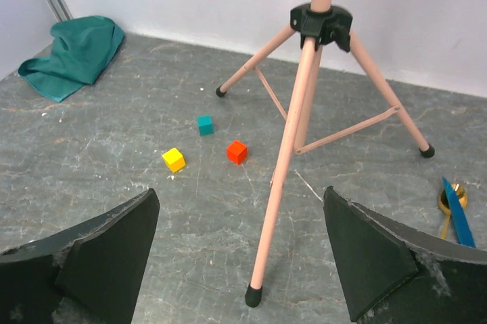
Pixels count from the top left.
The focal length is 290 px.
left or right to line up w/ the pink stand at x=283, y=155? Answer in a sentence.
The answer is right.
Is the utensils at x=457, y=212 less than 26cm from where the fingers end? (Y/N)
N
